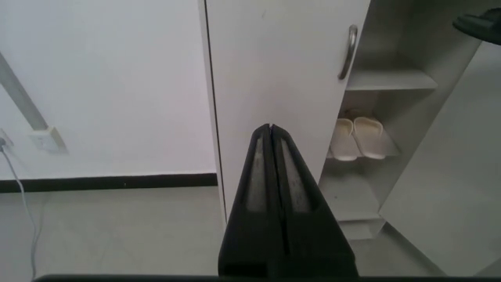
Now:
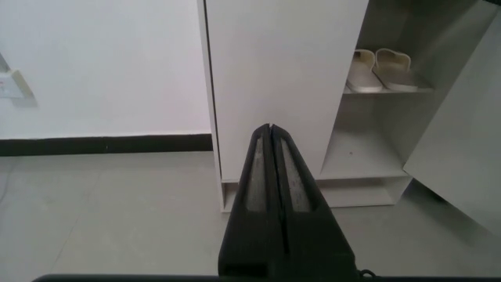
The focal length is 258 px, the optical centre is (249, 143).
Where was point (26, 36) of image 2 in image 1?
[64, 104]
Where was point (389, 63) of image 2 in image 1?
[366, 126]
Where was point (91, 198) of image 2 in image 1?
[115, 231]
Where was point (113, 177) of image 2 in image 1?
[132, 211]
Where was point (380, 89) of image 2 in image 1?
[355, 157]
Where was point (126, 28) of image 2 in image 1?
[146, 97]
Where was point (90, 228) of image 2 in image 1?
[115, 259]
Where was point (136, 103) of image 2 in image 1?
[152, 150]
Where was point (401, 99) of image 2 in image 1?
hidden
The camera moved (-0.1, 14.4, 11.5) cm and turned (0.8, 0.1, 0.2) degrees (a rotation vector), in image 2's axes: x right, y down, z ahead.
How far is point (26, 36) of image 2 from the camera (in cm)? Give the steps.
Same point in image 1: (64, 104)
Lens distortion: small
With the camera's turn undone = (64, 104) rotated by (-0.8, -0.1, -0.2) degrees = (64, 108)
Parallax in y = 108 - 36 = 72 px
Pixels from centre = 108 - 143 = -35 px
Depth = (focal length * move down - pixels from centre * move ahead) / parallax = (258 * 14.4 - (-35) * 11.5) / 72 = (3715.2 - (-402.5)) / 72 = 4117.7 / 72 = 57.2 cm
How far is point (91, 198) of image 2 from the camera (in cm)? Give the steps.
Same point in image 1: (115, 231)
Lens distortion: small
With the camera's turn undone = (115, 231) rotated by (-0.8, -0.1, -0.2) degrees = (114, 236)
Parallax in y = 236 - 198 = 38 px
Pixels from centre = 236 - 143 = 93 px
Depth = (focal length * move down - pixels from centre * move ahead) / parallax = (258 * 14.4 - 93 * 11.5) / 38 = (3715.2 - 1069.5) / 38 = 2645.7 / 38 = 69.6 cm
